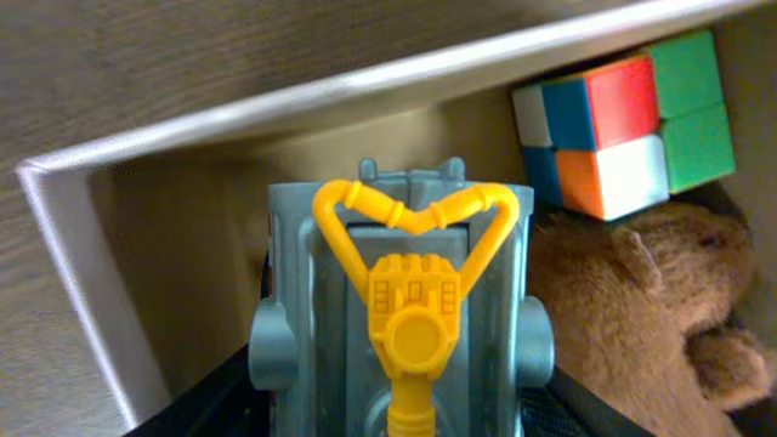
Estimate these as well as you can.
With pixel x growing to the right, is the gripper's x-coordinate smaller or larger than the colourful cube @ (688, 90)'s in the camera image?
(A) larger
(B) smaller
(B)
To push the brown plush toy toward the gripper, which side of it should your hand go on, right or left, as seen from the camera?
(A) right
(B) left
(A)
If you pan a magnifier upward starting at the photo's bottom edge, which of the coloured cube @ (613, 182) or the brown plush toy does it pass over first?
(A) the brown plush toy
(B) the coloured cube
(A)
